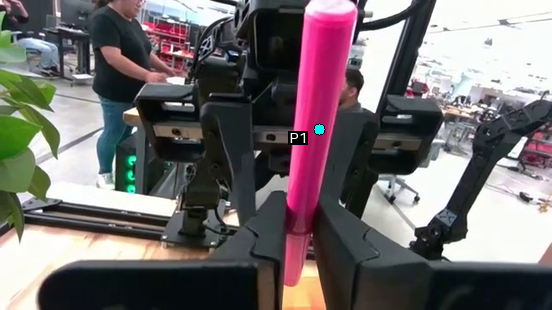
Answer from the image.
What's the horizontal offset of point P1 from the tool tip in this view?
Right by 0.1 centimeters.

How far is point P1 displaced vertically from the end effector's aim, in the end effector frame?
Up by 3.7 centimeters.

